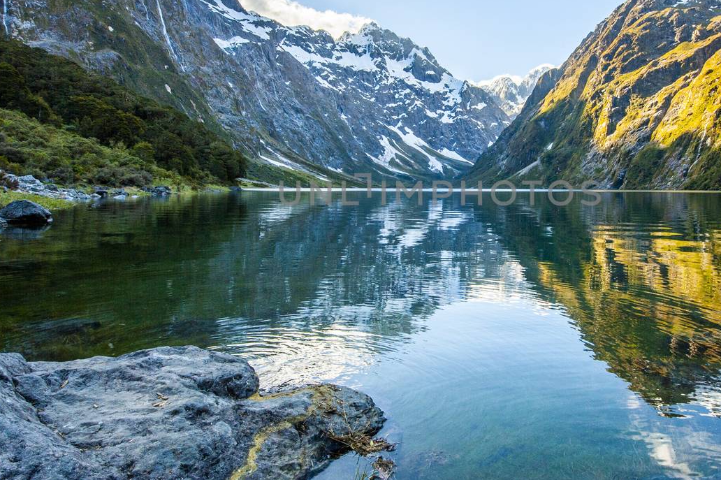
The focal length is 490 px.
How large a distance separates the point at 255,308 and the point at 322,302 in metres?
2.73

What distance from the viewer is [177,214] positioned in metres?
59.9

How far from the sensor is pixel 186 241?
3822 centimetres

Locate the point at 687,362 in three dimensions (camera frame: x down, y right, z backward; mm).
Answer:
(3528, 9344, -13178)

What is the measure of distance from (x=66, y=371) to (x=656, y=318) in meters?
17.8

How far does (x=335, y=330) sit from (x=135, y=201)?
221 ft

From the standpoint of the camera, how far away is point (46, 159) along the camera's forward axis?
7565 centimetres

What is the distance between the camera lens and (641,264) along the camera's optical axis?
27719 millimetres

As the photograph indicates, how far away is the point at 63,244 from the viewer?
113 feet

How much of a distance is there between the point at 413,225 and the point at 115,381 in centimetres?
4817

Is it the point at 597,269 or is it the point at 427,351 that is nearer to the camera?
the point at 427,351

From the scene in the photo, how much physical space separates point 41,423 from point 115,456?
51.7 inches

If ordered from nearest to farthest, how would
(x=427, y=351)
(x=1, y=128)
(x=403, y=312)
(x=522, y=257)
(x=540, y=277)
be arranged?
(x=427, y=351)
(x=403, y=312)
(x=540, y=277)
(x=522, y=257)
(x=1, y=128)

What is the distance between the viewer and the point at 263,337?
17184 millimetres

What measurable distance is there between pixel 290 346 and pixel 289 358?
3.33ft

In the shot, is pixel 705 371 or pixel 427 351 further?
pixel 427 351

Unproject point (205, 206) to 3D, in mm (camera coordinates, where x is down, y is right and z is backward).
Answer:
(-5208, -21646, -75751)

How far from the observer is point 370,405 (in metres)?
11.5

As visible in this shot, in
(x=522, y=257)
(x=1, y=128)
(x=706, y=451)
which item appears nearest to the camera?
(x=706, y=451)

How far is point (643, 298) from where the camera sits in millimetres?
20043

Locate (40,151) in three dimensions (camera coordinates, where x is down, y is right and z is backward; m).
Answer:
(-12.85, -43.67, -75.80)

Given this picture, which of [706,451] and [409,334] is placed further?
[409,334]

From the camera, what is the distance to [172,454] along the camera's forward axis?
8.34 meters
